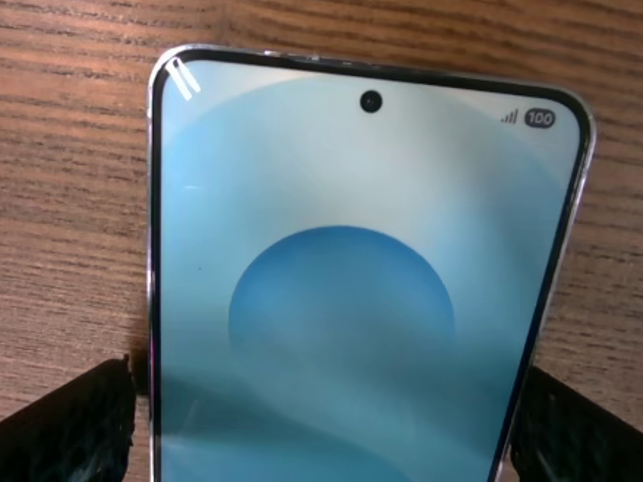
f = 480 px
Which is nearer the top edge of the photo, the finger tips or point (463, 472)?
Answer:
The finger tips.
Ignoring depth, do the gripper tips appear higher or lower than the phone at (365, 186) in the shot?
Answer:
Lower.
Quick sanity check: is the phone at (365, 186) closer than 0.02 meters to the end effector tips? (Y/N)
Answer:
N.
